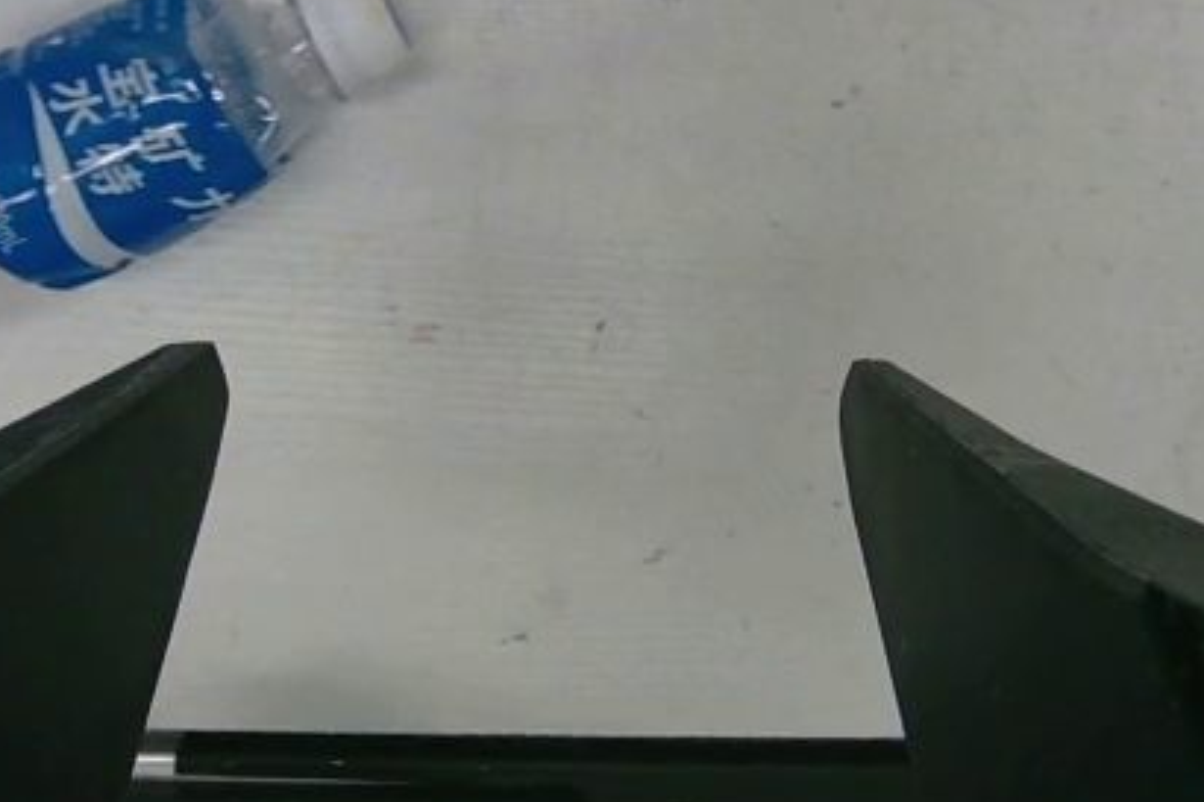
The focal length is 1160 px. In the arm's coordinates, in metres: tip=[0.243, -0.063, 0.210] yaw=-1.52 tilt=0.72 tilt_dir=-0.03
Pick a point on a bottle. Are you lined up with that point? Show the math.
Bottle: pixel (107, 136)
Spot straight below the gripper: (512, 192)
Error right in the picture ≈ -0.095 m
Error up in the picture ≈ 0.022 m
Picture right, in the arm's axes = (cos(yaw), sin(yaw)) = (cos(-1.52), sin(-1.52)) = (0.051, -0.999)
Picture up, in the arm's axes = (-sin(yaw), cos(yaw)) = (0.999, 0.051)
Move = error right × picture right + error up × picture up = -0.095 × (0.051, -0.999) + 0.022 × (0.999, 0.051) = (0.017, 0.096) m
Goal = tip + move = (0.243, -0.063) + (0.017, 0.096) = (0.260, 0.033) m
Distance to move = √(0.017² + 0.096²) = 0.097 m
Lined up (within 0.02 m)? 0.097 ≥ 0.02, so no
